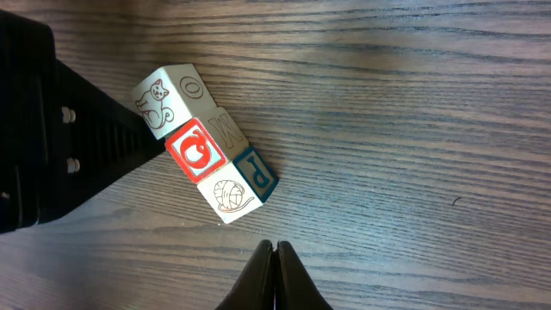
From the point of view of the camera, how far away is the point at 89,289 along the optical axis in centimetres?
29.7

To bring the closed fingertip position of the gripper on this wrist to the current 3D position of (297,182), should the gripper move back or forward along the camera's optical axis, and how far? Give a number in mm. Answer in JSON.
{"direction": "forward", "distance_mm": 80}

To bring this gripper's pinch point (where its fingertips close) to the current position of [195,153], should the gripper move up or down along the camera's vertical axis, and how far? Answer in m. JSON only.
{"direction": "up", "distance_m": 0.035}

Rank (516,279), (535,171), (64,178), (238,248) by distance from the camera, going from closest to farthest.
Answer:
(64,178) → (535,171) → (516,279) → (238,248)

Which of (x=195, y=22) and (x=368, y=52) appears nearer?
(x=368, y=52)

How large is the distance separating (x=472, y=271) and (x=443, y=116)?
3.71 inches

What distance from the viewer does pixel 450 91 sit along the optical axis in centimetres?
13.2

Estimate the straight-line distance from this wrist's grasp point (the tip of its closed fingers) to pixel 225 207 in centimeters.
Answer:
7.1

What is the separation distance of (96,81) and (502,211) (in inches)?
10.30

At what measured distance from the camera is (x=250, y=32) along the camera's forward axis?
0.151 metres

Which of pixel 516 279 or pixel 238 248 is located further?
pixel 238 248

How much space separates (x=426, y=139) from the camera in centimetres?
14.3

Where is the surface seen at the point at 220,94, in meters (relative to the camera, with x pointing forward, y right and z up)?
(0.170, -0.032, 0.036)

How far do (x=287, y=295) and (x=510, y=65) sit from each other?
0.138 meters

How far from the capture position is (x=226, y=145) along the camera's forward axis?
0.505 ft

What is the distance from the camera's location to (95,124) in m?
0.130

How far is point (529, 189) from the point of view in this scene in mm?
136

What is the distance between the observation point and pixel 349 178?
16.2cm

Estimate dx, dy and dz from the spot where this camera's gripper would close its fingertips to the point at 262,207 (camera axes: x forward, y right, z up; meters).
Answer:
(0.094, -0.007, -0.002)

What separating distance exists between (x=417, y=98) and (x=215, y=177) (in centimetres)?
11.2

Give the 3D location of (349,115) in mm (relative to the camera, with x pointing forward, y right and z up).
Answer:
(151, 41, 20)

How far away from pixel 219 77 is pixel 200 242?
129mm

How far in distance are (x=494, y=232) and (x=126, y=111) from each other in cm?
20.7

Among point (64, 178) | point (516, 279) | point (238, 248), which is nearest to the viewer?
point (64, 178)

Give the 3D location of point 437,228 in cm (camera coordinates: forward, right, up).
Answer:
(15.7, 9.3, -4.2)

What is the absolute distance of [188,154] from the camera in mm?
154
